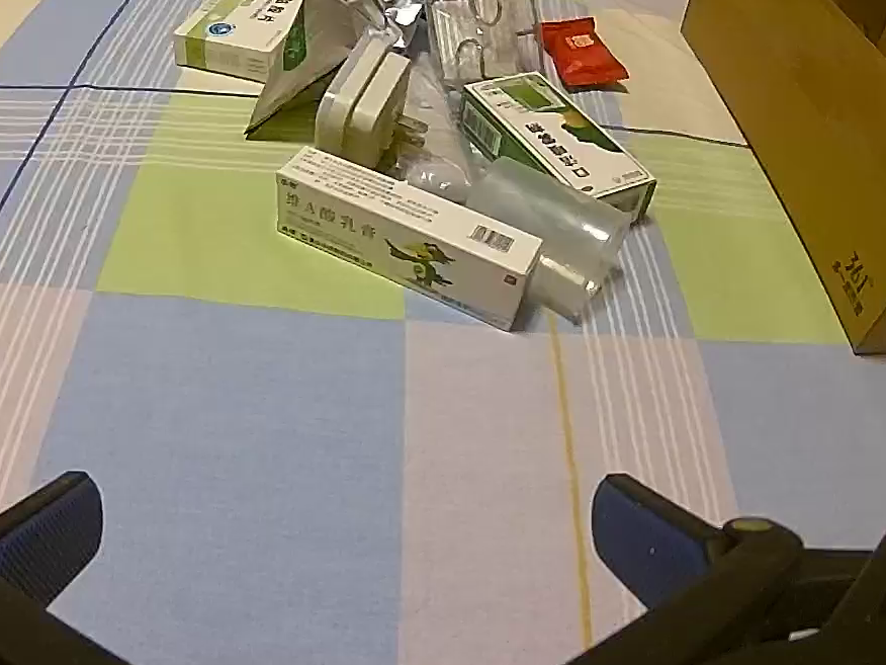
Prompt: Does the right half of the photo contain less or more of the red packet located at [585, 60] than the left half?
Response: More.

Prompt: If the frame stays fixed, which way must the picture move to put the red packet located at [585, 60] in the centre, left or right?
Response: Left.

